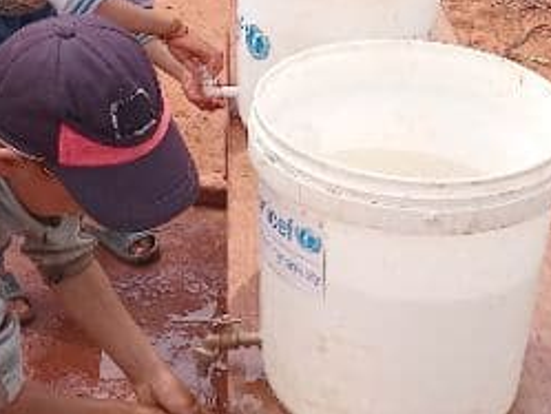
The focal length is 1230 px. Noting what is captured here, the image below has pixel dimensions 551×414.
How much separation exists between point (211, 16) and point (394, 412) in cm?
324

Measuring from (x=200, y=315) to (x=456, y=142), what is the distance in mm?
1388

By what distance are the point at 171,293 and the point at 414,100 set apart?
57.5 inches

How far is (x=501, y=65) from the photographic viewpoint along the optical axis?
72.9 inches

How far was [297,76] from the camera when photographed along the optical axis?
1.86 m

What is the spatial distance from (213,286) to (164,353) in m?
0.33

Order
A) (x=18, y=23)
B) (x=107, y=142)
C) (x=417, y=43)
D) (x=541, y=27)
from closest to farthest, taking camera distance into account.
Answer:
(x=107, y=142) → (x=417, y=43) → (x=18, y=23) → (x=541, y=27)

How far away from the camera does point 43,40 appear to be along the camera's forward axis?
148 cm

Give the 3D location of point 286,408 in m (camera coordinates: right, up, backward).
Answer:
(0.01, -0.30, -1.89)

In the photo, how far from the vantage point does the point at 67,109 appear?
144 centimetres

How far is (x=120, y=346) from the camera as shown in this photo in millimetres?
2045

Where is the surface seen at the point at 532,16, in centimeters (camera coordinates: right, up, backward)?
(98, 73, -479)

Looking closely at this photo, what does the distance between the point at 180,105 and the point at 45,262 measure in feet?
7.34

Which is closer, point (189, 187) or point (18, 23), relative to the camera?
point (189, 187)

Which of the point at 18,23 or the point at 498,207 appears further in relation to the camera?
the point at 18,23

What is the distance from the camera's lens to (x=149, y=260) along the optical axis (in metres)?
3.35

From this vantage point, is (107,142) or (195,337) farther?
(195,337)

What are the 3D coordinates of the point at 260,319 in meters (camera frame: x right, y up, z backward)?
(-0.03, -0.19, -2.11)

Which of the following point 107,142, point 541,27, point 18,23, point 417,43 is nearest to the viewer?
point 107,142

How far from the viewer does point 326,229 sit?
1617 mm

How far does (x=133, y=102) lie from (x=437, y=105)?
0.64m

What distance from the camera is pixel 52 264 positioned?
2006 mm

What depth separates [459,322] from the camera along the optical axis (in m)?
1.65
